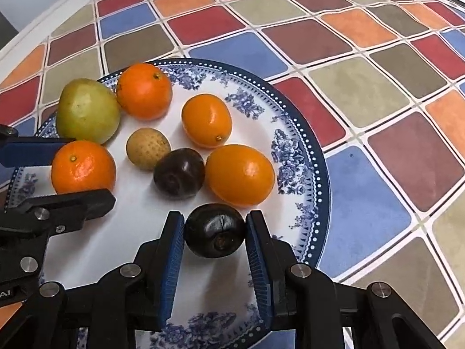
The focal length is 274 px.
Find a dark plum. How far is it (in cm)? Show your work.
Position in the image: (179, 173)
Opposite edges: (153, 173), (204, 173)
Size in pixels = 204 − 153 = 51 px
True size ≈ 2.8 cm
Distance from the camera = focal length × true size ÷ size in pixels = 274 × 2.8 ÷ 51 = 15.0 cm
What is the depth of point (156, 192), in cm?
16.1
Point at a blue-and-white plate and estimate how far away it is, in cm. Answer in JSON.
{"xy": [294, 160], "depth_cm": 15.3}
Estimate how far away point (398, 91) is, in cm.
19.0
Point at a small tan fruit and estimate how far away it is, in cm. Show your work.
Position in the image: (148, 149)
Opposite edges: (131, 163), (161, 132)
Size in pixels = √((161 − 131)² + (163 − 132)²) = 43 px
True size ≈ 2.6 cm
Distance from the camera = focal length × true size ÷ size in pixels = 274 × 2.6 ÷ 43 = 16.6 cm
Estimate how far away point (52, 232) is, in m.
0.102
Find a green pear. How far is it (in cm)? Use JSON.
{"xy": [88, 111], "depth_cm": 15.8}
